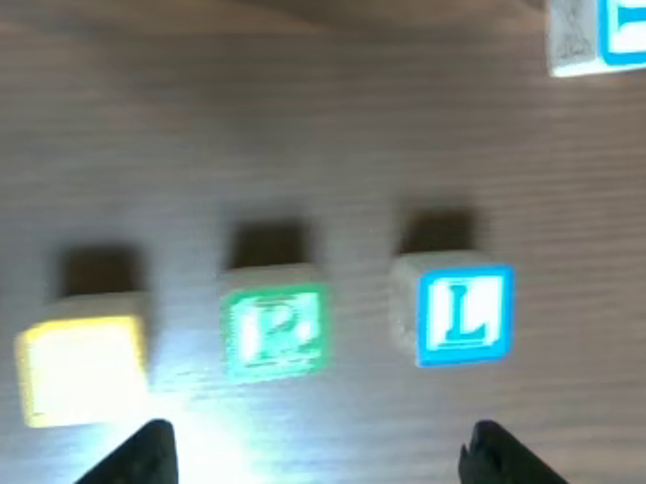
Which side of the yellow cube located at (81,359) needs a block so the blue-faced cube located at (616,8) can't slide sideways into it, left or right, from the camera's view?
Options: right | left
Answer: right
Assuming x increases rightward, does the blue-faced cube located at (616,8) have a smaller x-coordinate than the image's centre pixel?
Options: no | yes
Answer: no
